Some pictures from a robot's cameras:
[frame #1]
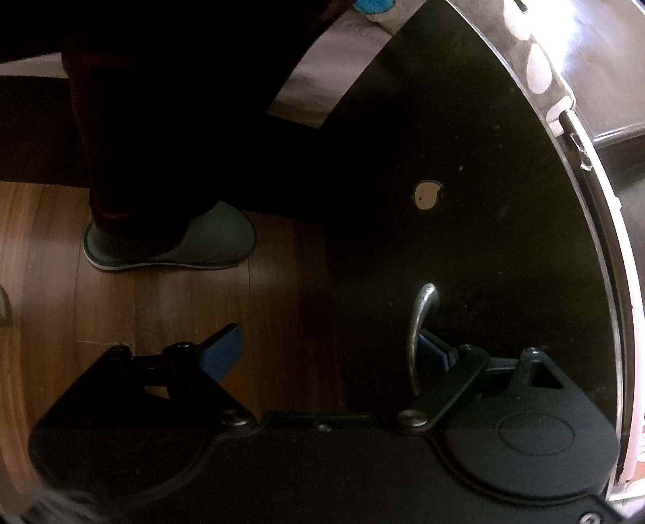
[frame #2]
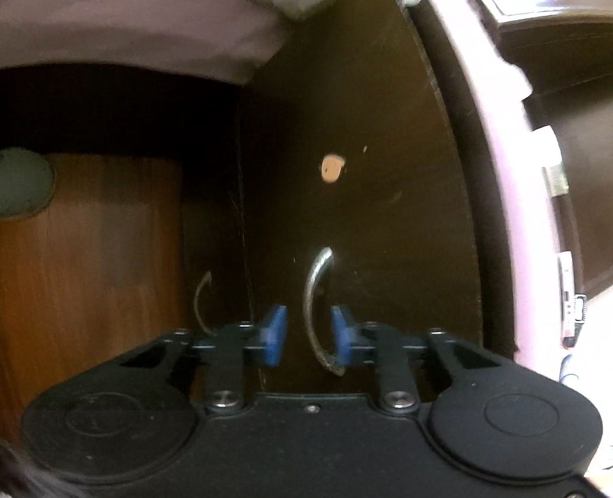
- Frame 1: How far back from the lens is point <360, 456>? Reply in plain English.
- The z-distance from the camera to point <360, 456> is 4.6cm.
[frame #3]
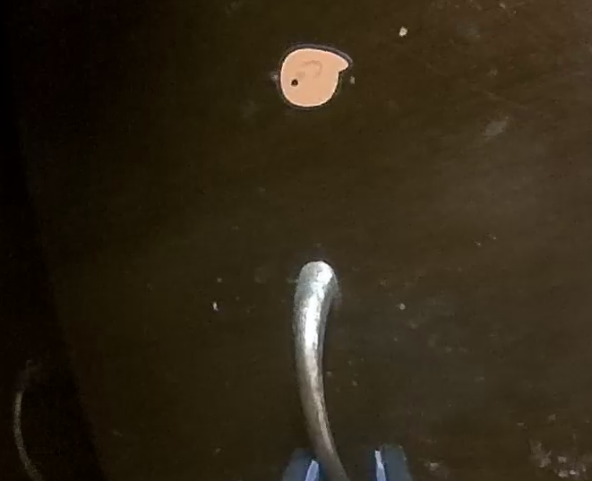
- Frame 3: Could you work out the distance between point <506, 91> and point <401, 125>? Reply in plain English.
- As the crow flies, point <506, 91> to point <401, 125> is 3.6cm.
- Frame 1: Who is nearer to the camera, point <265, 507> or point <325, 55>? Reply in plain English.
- Measured from the camera, the closer of point <265, 507> and point <325, 55> is point <265, 507>.
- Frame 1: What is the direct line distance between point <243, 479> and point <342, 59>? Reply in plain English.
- The segment joining point <243, 479> and point <342, 59> has a length of 33.7cm.
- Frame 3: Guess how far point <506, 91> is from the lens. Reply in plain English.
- The distance between the lens and point <506, 91> is 19.4cm.
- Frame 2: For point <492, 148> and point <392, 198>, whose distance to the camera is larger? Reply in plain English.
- Checking point <492, 148> against point <392, 198>, the farther from the camera turns out to be point <392, 198>.
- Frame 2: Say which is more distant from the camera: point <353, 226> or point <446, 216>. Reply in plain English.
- As for point <353, 226> and point <446, 216>, the farther away is point <353, 226>.
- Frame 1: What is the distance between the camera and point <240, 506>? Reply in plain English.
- The estimated depth of point <240, 506> from the camera is 3.3cm.
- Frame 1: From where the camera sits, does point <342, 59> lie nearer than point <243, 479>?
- No
